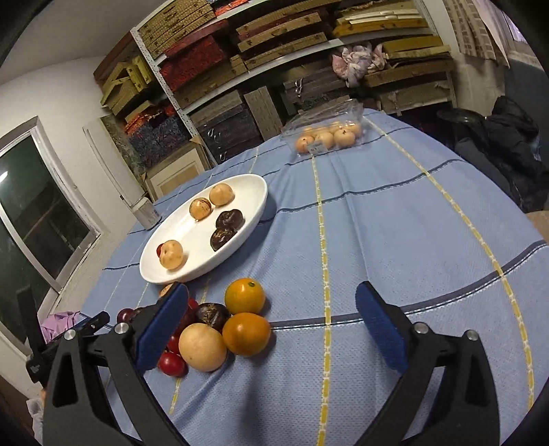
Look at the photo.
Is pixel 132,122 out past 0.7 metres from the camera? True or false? true
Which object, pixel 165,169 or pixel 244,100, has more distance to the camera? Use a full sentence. Of pixel 165,169 and pixel 244,100, the more remote from the camera is pixel 165,169.
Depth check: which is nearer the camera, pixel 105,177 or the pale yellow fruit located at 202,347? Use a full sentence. Of the pale yellow fruit located at 202,347 and pixel 105,177, the one nearer the lens is the pale yellow fruit located at 202,347.
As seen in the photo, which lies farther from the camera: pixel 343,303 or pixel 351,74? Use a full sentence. In terms of distance to the camera, between pixel 343,303 and pixel 351,74 the larger belongs to pixel 351,74.
